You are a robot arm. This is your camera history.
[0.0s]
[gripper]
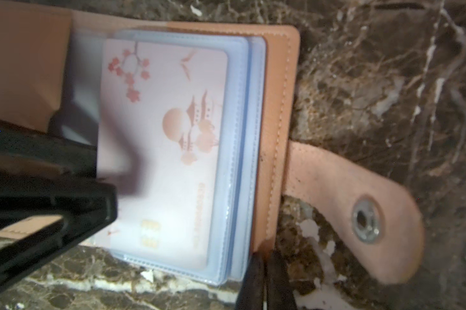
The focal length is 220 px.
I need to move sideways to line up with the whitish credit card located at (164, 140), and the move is 4.0 centimeters to the left.
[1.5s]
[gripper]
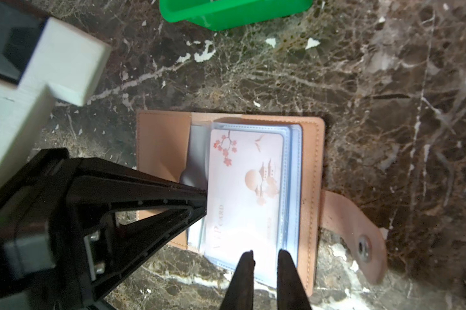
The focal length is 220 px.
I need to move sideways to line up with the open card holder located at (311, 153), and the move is 3.0 centimeters to the right.
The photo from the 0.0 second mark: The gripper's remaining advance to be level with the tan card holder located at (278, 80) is 2.4 centimeters.
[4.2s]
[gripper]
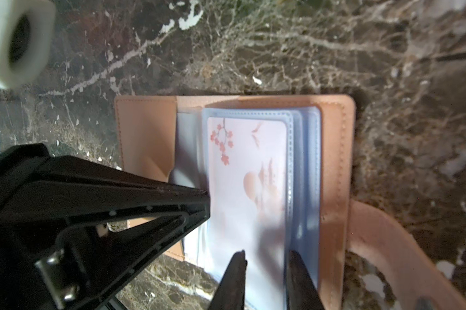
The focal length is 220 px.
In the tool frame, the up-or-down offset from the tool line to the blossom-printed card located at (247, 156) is 3.6 centimeters up.
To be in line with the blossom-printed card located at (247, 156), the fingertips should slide 0.6 centimeters to the left.
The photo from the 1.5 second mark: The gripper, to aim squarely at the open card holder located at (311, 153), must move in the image up.
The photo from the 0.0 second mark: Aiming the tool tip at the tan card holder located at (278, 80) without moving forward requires 0.7 centimeters to the right and 6.9 centimeters up.
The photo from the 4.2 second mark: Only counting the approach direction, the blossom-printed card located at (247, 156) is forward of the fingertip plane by 2.5 centimeters.
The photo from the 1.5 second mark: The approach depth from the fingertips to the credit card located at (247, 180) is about 5.4 centimeters.
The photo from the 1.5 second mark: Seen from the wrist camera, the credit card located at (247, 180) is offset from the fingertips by 0.9 centimeters to the left.
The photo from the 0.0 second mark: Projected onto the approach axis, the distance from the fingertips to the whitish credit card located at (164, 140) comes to 1.8 centimeters.
